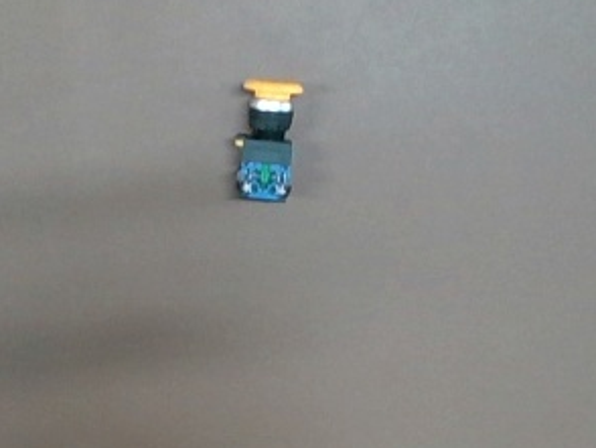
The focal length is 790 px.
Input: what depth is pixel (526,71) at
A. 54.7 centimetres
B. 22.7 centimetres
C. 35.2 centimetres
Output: A. 54.7 centimetres
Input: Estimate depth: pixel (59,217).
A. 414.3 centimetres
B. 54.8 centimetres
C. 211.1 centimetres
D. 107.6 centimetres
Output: B. 54.8 centimetres
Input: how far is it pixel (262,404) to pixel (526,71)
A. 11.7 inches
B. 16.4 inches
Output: A. 11.7 inches
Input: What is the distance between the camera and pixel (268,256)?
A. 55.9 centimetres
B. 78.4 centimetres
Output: A. 55.9 centimetres
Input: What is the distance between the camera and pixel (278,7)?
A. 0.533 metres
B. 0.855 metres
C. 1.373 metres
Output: A. 0.533 metres
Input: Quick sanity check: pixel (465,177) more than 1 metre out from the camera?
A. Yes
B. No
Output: B. No
